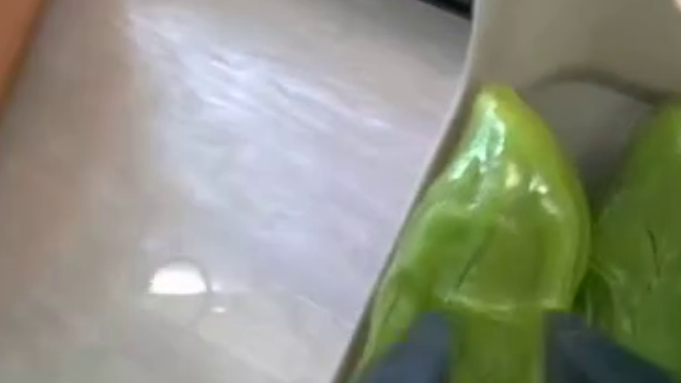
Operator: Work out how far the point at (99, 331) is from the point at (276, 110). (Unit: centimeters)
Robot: approximately 9.8cm
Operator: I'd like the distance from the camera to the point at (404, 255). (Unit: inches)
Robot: approximately 5.1in
